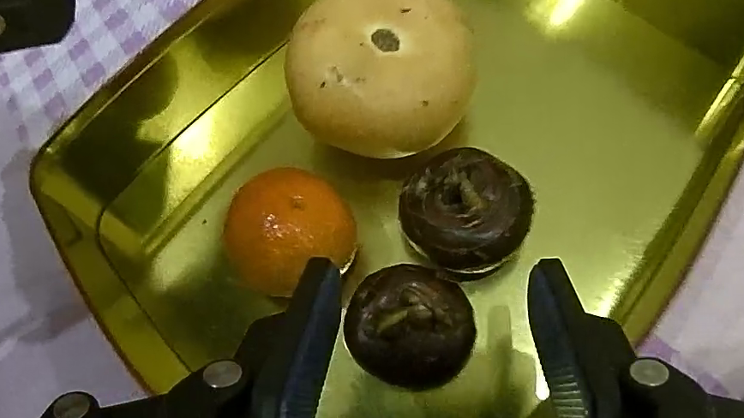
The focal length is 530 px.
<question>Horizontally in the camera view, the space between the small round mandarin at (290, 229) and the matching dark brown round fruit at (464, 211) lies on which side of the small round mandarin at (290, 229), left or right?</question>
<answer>Right.</answer>
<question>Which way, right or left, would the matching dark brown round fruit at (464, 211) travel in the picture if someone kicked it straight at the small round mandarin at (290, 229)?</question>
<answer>Left.</answer>
